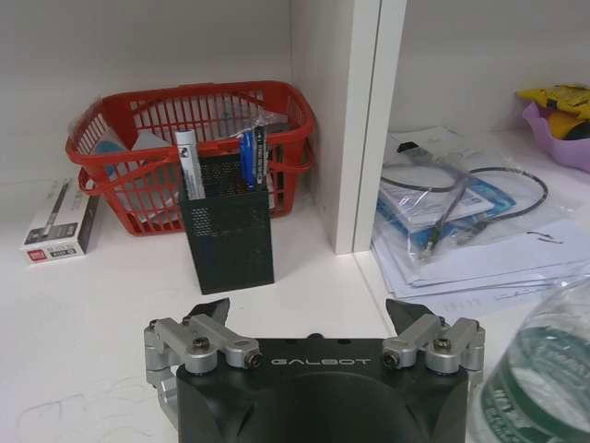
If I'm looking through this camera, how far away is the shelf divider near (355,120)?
The camera is separated from the shelf divider near (355,120) by 0.289 meters.
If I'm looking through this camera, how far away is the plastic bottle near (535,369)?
The camera is separated from the plastic bottle near (535,369) by 0.183 meters.
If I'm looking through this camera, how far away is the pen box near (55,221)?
The camera is separated from the pen box near (55,221) by 0.401 meters.
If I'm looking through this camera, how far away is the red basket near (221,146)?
The camera is separated from the red basket near (221,146) by 0.337 meters.
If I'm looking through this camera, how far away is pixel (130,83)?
The camera is separated from pixel (130,83) by 0.458 meters.
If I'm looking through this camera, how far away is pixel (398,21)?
The camera is separated from pixel (398,21) by 0.249 meters.
